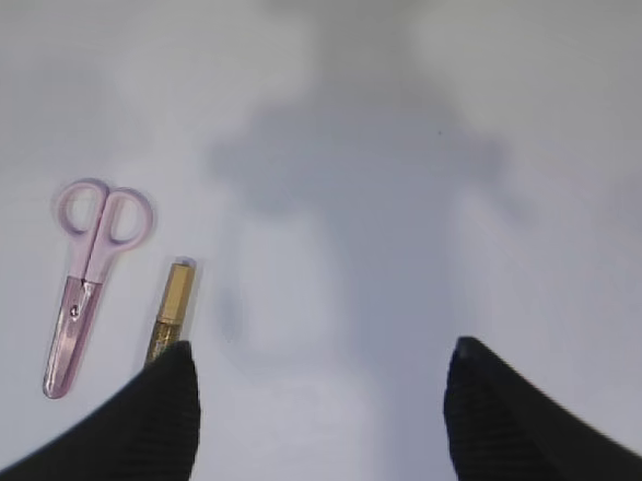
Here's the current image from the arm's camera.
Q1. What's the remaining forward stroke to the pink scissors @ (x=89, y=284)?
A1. 16.8 centimetres more.

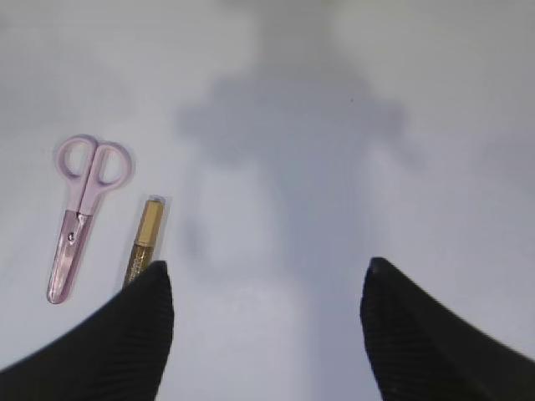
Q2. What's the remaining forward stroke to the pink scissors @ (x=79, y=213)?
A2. 16.8 centimetres more.

